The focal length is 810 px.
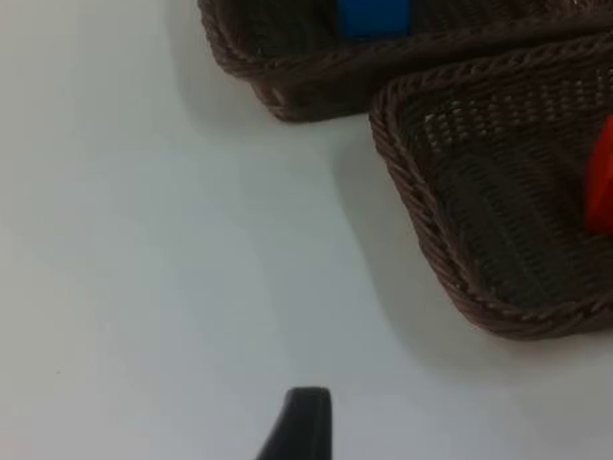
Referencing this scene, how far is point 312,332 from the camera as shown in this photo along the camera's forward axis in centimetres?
45.7

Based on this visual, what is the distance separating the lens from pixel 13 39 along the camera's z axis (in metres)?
0.64

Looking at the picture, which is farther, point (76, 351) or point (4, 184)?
point (4, 184)

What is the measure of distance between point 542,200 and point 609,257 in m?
0.05

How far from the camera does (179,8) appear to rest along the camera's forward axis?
655 millimetres

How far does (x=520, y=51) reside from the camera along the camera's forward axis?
0.51m

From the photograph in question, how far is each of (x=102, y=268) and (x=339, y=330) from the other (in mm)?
149

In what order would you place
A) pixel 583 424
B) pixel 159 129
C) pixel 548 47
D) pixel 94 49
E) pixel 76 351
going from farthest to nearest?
pixel 94 49, pixel 159 129, pixel 548 47, pixel 76 351, pixel 583 424

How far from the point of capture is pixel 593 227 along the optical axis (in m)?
0.47

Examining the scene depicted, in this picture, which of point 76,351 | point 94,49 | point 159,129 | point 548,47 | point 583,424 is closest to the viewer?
point 583,424

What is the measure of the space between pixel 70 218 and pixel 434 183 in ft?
0.76

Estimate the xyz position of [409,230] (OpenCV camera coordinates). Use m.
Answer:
(0.063, 0.000, 0.500)

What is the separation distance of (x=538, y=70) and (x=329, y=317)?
8.01 inches

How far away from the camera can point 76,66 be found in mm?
613

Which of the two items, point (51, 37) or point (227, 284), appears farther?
point (51, 37)

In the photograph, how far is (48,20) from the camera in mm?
652

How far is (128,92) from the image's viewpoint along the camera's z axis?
593 millimetres

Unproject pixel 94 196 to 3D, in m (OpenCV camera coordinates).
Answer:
(-0.137, -0.022, 0.529)

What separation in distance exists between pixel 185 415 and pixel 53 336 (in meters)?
0.09

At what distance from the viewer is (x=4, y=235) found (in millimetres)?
512

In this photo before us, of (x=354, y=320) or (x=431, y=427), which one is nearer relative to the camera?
(x=431, y=427)

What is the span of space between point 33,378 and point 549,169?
0.33m

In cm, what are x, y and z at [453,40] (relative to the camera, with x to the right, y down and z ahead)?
(9.1, -11.8, 50.6)
